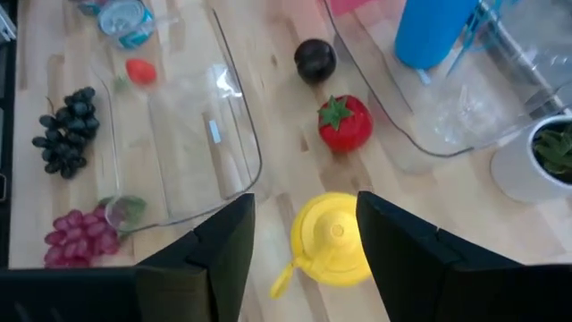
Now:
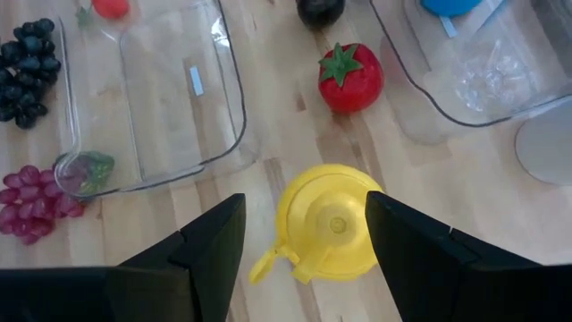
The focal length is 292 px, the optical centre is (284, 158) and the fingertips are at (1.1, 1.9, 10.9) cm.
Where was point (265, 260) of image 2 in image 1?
[283, 277]
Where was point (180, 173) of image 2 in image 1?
[204, 209]
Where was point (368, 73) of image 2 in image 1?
[359, 119]
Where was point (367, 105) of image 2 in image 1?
[361, 145]
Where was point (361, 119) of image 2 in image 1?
[357, 156]
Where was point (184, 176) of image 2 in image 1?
[207, 212]
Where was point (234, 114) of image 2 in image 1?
[249, 158]
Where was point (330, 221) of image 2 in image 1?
[332, 228]
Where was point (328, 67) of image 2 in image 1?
[325, 115]
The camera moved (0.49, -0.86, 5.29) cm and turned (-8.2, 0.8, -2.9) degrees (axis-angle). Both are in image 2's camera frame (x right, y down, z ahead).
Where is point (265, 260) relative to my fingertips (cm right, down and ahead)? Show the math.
Same point in image 1: (283, 277)
Lens distortion: small
With the camera's turn undone = (283, 277) rotated by (8.2, -0.8, 2.9) degrees = (274, 230)
Parallax in y = 230 - 260 = -30 px
Pixels from centre = 230 - 158 = 72 px
Depth = (focal length × move down - pixels from centre × move ahead) / parallax = (292 × (-0.86) - 72 × 5.29) / (-30) = (-251.12 - 380.88) / (-30) = -632 / (-30) = 21.1 cm
Right of the camera = (x - centre x) × depth / focal length = (265 - 284) × 21.1 / 292 = -1.4 cm
Down from the camera = (y - centre y) × depth / focal length = (260 - 158) × 21.1 / 292 = 7.4 cm
From the fingertips = (right, down, depth) - fingertips = (-1.4, 7.4, 21.1) - (1.1, 1.9, 10.9) = (-2.5, 5.5, 10.2) cm
Between the fingers? no
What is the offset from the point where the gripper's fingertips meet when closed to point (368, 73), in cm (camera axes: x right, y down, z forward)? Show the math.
Same point in image 1: (359, 119)
Lens distortion: small
With the camera's turn undone = (359, 119) rotated by (8.2, -0.8, 2.9) degrees = (360, 79)
Parallax in x = 360 - 368 = -8 px, too small to triangulate
Depth by eye ≈ 26.8 cm
Right of the camera = (x - centre x) × depth / focal length = (368 - 284) × 26.8 / 292 = 7.7 cm
Down from the camera = (y - centre y) × depth / focal length = (73 - 158) × 26.8 / 292 = -7.8 cm
From the fingertips = (right, down, depth) - fingertips = (7.7, -7.8, 26.8) - (1.1, 1.9, 10.9) = (6.6, -9.7, 15.9) cm
Between the fingers? no
